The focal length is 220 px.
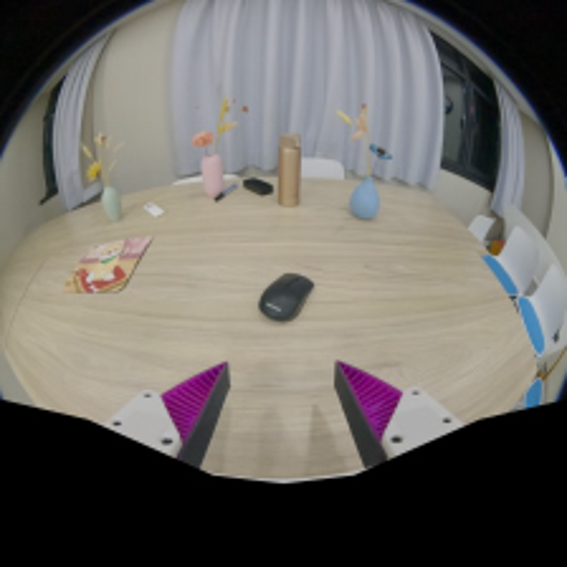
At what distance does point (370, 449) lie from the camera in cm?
6.9

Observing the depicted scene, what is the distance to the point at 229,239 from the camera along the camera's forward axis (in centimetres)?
49.4

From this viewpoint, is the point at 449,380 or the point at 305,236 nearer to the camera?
the point at 449,380

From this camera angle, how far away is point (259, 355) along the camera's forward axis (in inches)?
11.40

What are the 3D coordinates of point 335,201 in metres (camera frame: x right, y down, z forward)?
(0.170, -0.270, 0.687)

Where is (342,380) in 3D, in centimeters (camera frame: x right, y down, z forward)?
(3.9, 6.4, 13.1)

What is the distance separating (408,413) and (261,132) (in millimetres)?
1257

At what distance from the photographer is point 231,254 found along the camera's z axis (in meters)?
0.45

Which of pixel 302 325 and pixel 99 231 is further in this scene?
pixel 99 231

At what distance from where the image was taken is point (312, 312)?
34.9 centimetres

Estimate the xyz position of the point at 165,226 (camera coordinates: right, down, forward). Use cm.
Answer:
(-32.9, -15.7, 54.2)

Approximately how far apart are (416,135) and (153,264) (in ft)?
4.95

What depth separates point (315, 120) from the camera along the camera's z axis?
99.0 centimetres

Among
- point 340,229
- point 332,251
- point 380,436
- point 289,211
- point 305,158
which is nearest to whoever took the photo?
point 380,436

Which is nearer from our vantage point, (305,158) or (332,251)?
(332,251)

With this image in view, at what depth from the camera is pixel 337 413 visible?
0.23 m

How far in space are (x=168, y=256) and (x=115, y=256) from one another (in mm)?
173

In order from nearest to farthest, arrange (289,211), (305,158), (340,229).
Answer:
(340,229) < (289,211) < (305,158)

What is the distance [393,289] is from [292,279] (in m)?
0.20

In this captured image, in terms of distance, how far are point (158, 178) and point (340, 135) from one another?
3.812 feet

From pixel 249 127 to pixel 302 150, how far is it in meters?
0.34

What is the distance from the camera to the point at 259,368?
0.905 feet

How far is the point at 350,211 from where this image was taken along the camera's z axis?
632 mm
